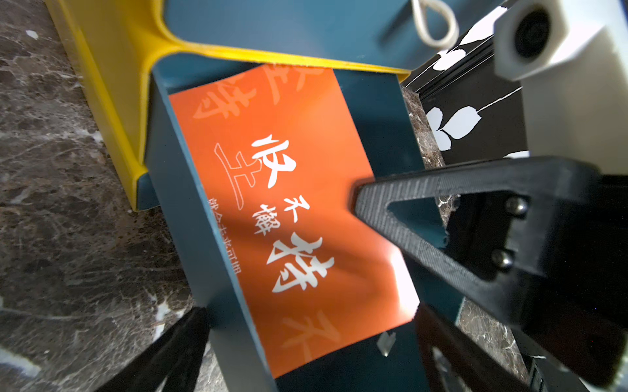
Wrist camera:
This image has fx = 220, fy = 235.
### Which would the camera see as farther away: pixel (57, 79) or pixel (202, 154)?
Pixel (57, 79)

### how far apart pixel (475, 169) and pixel (303, 228)
0.074 meters

### Find the real distance, not the image one, between pixel (274, 250) and pixel (202, 154).
0.051 meters

### Find the depth of pixel (475, 169).
0.087 meters

### Any idea how far pixel (443, 183) is from pixel (346, 38)?
0.068 meters

